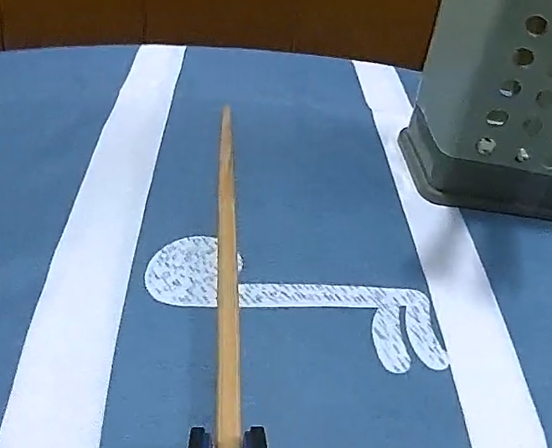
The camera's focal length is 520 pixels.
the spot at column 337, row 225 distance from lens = 20.0 cm
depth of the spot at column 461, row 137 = 20.4 cm
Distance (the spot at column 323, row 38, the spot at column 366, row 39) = 11.7 cm
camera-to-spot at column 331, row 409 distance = 13.9 cm
